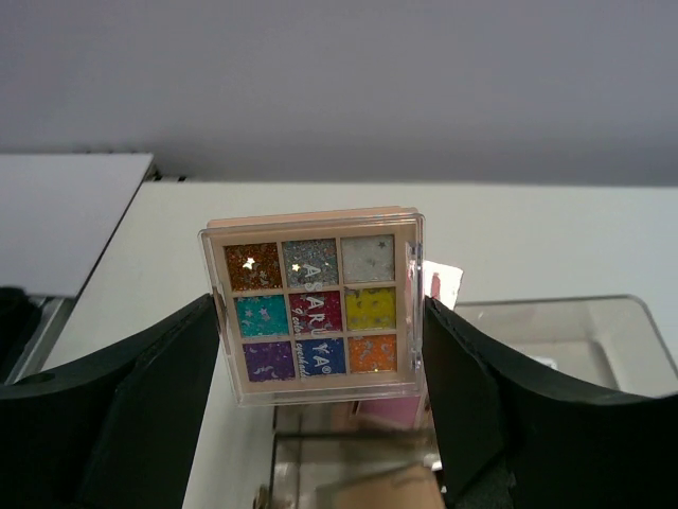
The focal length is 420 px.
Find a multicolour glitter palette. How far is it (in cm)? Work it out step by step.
Location: (319, 296)
Edge pixels: (219, 314), (422, 299)
Apparent size = sqrt((422 - 219)^2 + (314 - 299)^2) = 204 px
True size: about 6.9 cm
Depth = focal length * true size / apparent size = 420 * 6.9 / 204 = 14.2 cm
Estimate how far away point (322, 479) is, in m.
0.259
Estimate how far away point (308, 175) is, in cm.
48.2
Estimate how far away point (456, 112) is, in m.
0.400
